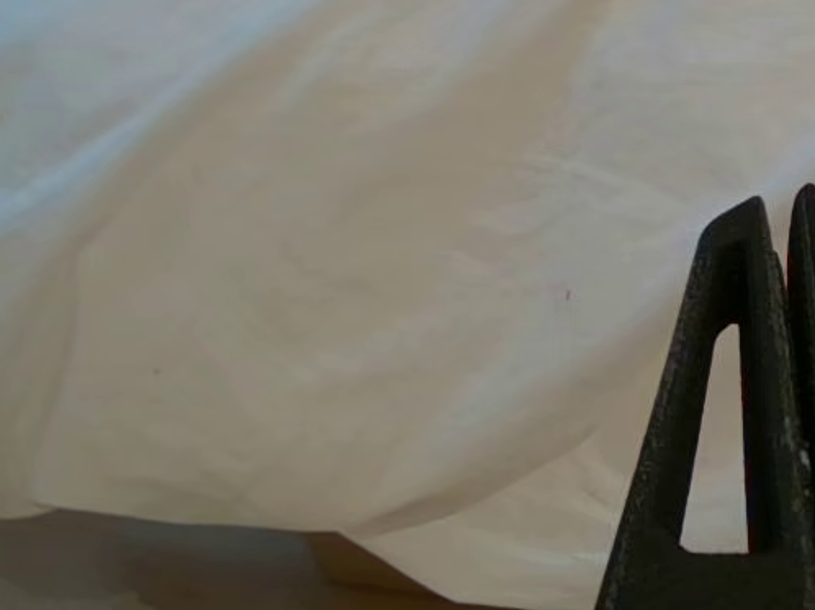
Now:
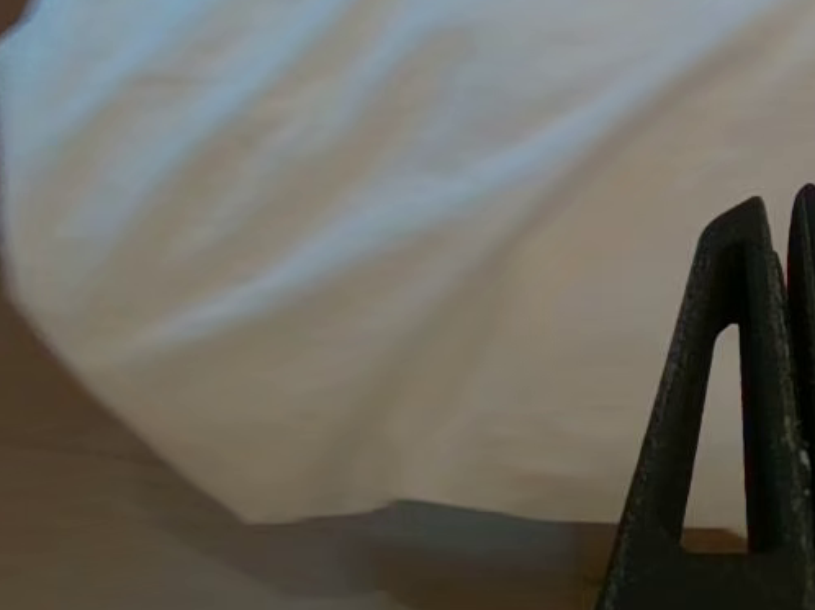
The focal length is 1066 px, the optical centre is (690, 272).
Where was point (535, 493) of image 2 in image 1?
[145, 498]
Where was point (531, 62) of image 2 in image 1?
[82, 79]
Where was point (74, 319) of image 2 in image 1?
out of view
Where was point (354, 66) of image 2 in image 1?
out of view
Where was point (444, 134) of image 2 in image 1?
[8, 150]
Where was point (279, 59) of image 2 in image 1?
out of view
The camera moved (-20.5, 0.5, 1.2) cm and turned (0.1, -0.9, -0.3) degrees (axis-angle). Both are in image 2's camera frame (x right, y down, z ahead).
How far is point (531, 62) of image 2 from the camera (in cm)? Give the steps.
In image 1: (82, 79)
Lens distortion: small
Without the rotation = (82, 79) rotated by (-0.1, 0.9, 0.3) degrees = (105, 79)
Shift in x = 105 − 531 = -426 px
Pixels from centre = 105 − 690 = -585 px
Depth = (focal length × move right − pixels from centre × move ahead) ÷ shift = (1066 × (-20.5) − (-585) × 1.2) ÷ (-426) = (-21853 − (-702)) ÷ (-426) = -21151 ÷ (-426) = 49.7 cm
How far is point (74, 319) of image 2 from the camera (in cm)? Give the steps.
In image 1: out of view, so can't triangulate
Depth ≈ 56.6 cm
